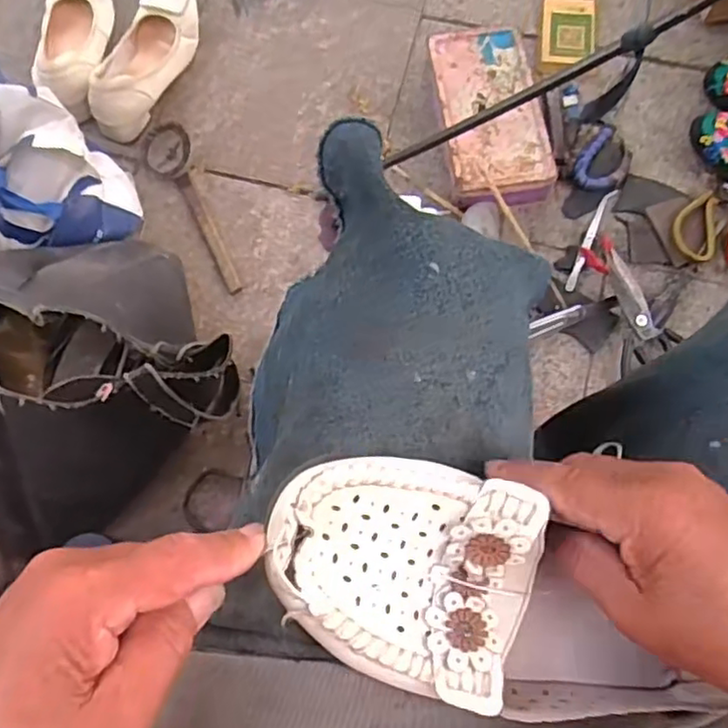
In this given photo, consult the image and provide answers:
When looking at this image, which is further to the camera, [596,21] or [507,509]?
[596,21]

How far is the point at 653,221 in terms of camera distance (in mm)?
777

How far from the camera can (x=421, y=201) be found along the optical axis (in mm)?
792

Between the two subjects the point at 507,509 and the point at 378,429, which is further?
the point at 378,429

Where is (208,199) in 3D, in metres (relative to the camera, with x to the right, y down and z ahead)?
(-0.191, -0.202, 0.812)

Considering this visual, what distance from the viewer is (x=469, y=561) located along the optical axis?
27.2 centimetres

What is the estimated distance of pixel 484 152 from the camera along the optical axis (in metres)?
0.773

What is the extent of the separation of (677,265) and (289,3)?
1.977ft

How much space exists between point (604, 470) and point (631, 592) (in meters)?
0.047

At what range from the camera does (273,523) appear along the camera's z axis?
264 millimetres

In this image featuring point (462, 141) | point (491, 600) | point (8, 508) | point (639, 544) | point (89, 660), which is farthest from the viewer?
point (462, 141)

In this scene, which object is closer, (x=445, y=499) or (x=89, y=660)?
(x=89, y=660)

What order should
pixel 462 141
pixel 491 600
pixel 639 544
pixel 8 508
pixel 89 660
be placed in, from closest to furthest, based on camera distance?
1. pixel 89 660
2. pixel 639 544
3. pixel 491 600
4. pixel 8 508
5. pixel 462 141

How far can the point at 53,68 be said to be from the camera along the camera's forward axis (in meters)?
0.763

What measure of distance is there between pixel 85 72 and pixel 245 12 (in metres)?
0.239

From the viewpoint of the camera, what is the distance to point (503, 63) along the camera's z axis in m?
0.806

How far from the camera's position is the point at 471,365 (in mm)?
310

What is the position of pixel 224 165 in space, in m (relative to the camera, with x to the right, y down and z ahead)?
(-0.175, -0.248, 0.827)

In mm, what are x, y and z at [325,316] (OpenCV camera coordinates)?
(-19, -24, 330)

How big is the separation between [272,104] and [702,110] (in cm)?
53.6

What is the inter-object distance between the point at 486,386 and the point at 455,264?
0.060 meters

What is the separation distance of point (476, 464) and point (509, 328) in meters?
0.068

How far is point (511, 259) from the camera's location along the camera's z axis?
13.08 inches
